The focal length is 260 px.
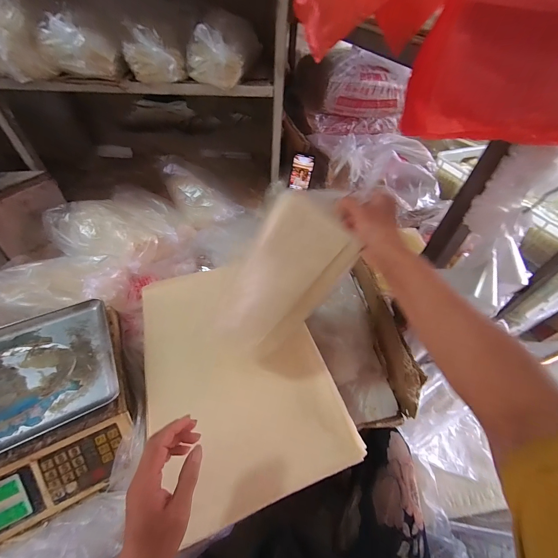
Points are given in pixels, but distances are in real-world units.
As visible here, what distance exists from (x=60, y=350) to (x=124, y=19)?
75.8cm

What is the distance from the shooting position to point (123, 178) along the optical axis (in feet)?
3.642

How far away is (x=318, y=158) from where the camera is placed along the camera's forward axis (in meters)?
0.949

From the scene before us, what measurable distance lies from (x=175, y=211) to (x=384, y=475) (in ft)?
2.690

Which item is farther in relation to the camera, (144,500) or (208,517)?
(208,517)

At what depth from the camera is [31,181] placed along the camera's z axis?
28.51 inches

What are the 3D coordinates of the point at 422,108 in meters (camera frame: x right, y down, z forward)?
(0.128, -0.152, 0.233)

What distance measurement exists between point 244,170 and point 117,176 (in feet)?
1.773

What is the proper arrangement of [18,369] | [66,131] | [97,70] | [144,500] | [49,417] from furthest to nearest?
[66,131] > [97,70] > [18,369] > [49,417] > [144,500]

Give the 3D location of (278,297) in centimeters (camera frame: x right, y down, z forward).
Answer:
(-0.1, 2.7, 38.9)

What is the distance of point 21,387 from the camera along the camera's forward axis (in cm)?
42.6

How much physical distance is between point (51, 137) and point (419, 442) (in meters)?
1.523

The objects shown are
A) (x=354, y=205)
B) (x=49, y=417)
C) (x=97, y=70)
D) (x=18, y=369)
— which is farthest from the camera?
(x=97, y=70)

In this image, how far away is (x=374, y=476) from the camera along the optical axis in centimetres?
47.7

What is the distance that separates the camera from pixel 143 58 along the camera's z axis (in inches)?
24.08

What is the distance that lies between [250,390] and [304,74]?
120.1cm

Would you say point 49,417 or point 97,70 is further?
point 97,70

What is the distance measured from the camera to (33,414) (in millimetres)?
402

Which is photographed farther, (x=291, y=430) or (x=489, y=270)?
(x=291, y=430)

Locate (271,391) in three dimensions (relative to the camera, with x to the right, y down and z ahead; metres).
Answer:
(-0.015, 0.211, 0.493)

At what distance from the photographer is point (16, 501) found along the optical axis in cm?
37.3

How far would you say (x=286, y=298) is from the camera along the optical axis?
0.385m

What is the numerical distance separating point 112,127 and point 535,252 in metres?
1.542
